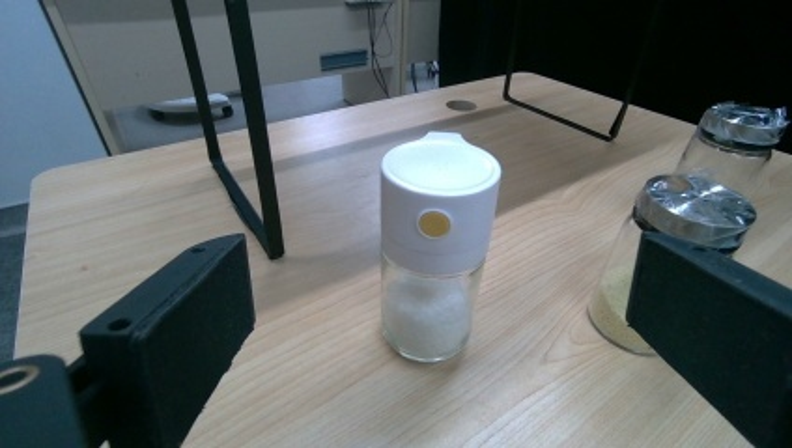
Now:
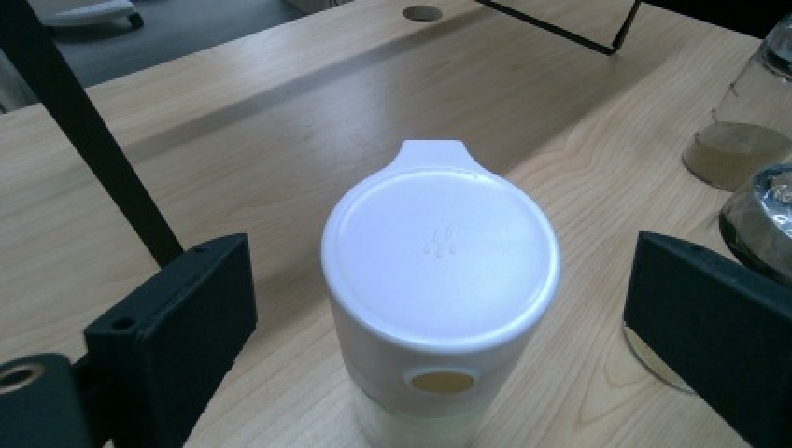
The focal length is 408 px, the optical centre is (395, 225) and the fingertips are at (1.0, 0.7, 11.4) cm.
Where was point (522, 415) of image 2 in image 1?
[502, 351]
